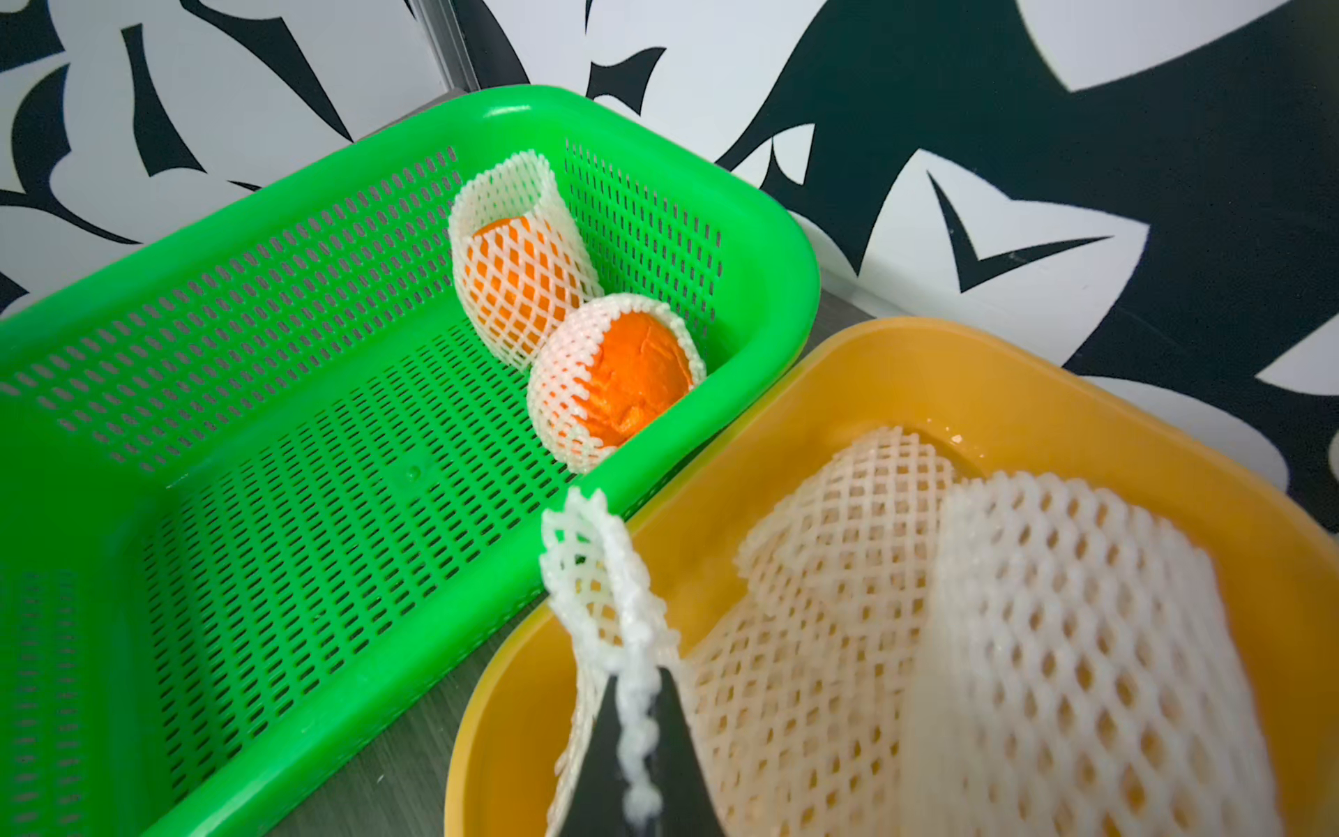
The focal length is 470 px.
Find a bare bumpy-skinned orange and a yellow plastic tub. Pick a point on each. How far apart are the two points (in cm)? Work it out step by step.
Bare bumpy-skinned orange: at (639, 381), depth ~ 18.5 cm
Yellow plastic tub: at (1001, 411), depth ~ 19.0 cm
Offset across the image ~ 14.8 cm
Depth offset = 19.0 - 18.5 = 0.5 cm
Total distance = sqrt(offset across the image**2 + depth offset**2) = sqrt(14.8**2 + 0.5**2) = 14.8 cm
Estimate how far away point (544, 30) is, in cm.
42.4
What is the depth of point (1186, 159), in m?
0.18
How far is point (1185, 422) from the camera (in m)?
0.23
